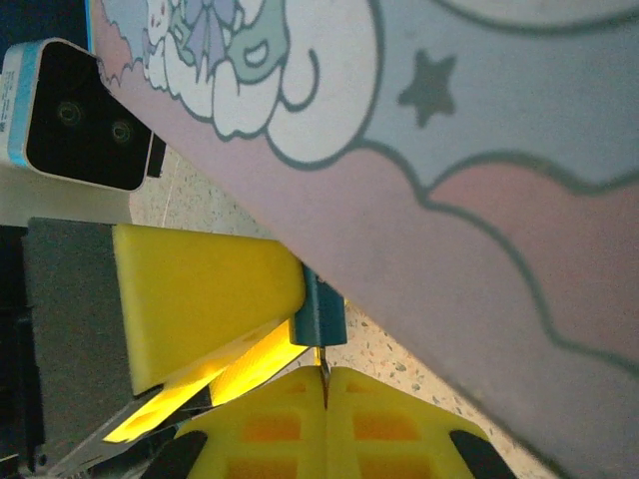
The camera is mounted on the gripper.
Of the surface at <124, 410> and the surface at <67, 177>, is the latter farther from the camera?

yes

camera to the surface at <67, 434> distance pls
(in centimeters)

7.9

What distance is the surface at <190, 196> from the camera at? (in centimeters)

27.1

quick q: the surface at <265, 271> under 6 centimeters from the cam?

no

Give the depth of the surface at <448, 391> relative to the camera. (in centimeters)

12.0

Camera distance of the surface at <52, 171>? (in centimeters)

12.8

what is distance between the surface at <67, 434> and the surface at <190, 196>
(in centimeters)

20.9

